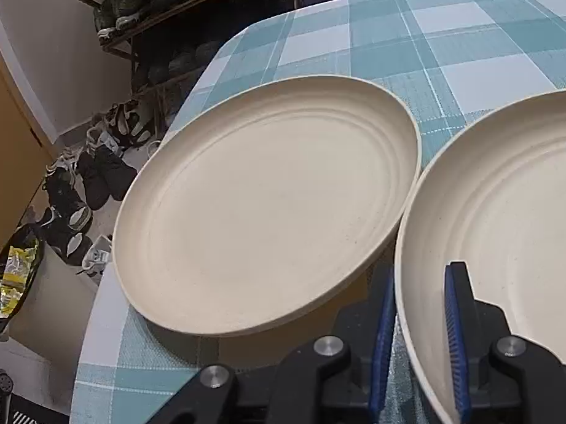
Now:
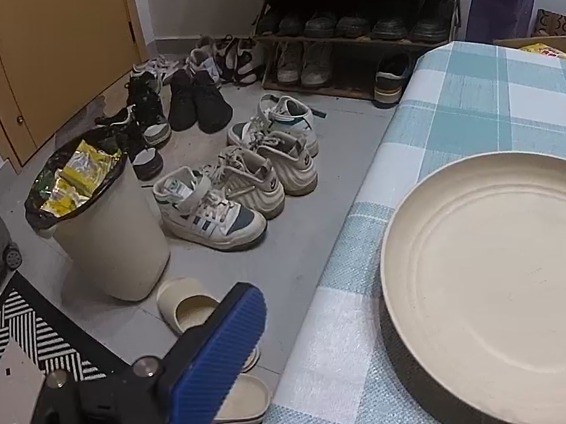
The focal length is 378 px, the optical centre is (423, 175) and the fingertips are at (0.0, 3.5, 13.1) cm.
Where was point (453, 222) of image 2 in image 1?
[187, 178]
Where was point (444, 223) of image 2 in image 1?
[177, 182]
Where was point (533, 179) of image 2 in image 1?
[268, 109]
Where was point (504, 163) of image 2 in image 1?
[237, 107]
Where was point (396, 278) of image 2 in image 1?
[125, 247]
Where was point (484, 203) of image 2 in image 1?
[219, 149]
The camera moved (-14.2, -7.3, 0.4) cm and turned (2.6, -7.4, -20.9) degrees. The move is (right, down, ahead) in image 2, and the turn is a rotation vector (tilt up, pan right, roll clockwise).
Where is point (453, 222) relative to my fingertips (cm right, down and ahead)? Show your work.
Match in image 1: (187, 178)
Lens distortion: too large to triangulate
Depth ≈ 24.2 cm
Right of the camera = (x − centre x) × depth / focal length = (453 − 423) × 24.2 / 378 = 1.9 cm
Down from the camera = (y − centre y) × depth / focal length = (222 − 175) × 24.2 / 378 = 3.0 cm
Offset = (right, down, depth) − fingertips = (1.9, 3.0, 24.2) − (0.0, 3.5, 13.1) = (1.9, -0.5, 11.1) cm
Between the fingers? no
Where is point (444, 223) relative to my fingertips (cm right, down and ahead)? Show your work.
Match in image 1: (177, 182)
Lens distortion: too large to triangulate
Depth ≈ 24.0 cm
Right of the camera = (x − centre x) × depth / focal length = (444 − 423) × 24.0 / 378 = 1.3 cm
Down from the camera = (y − centre y) × depth / focal length = (223 − 175) × 24.0 / 378 = 3.0 cm
Offset = (right, down, depth) − fingertips = (1.3, 3.0, 24.0) − (0.0, 3.5, 13.1) = (1.3, -0.5, 10.9) cm
Between the fingers? no
